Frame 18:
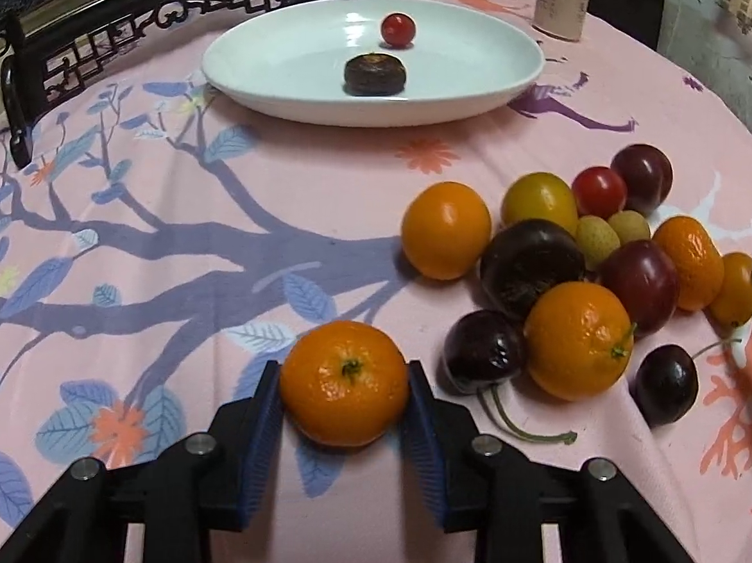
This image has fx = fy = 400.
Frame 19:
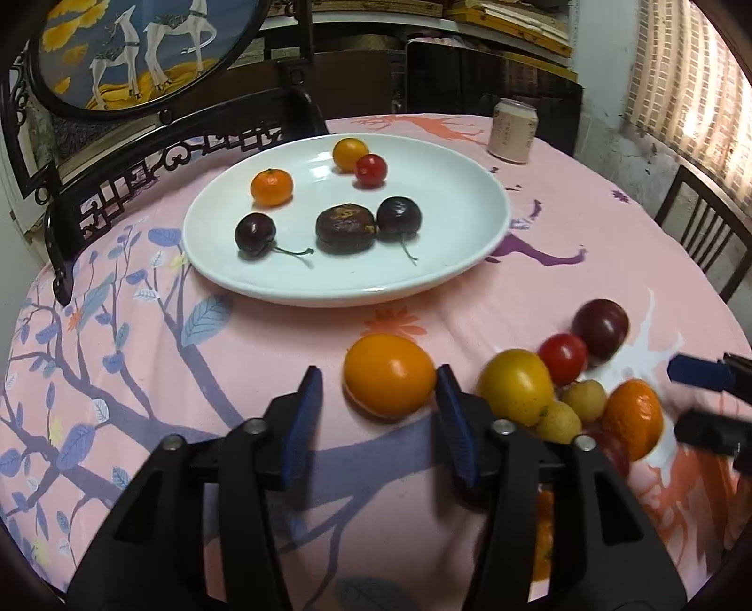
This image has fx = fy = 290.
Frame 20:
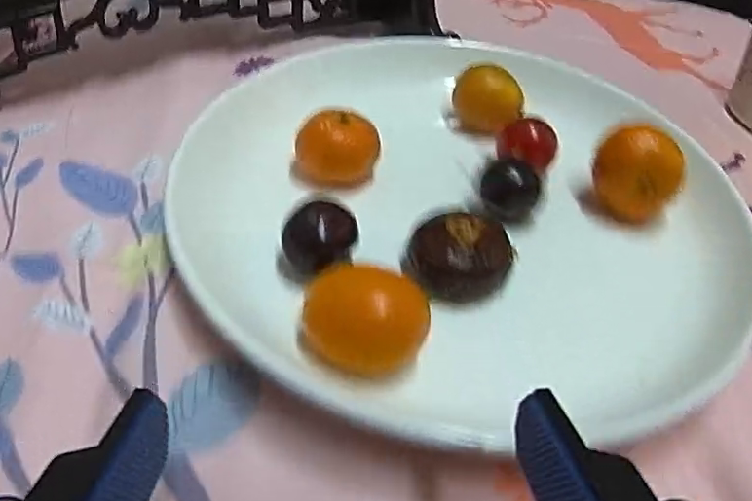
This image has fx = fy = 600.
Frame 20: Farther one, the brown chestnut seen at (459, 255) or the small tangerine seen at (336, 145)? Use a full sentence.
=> Of the brown chestnut seen at (459, 255) and the small tangerine seen at (336, 145), the one sitting further away is the small tangerine.
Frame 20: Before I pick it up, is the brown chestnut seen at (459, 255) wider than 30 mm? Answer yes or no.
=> yes
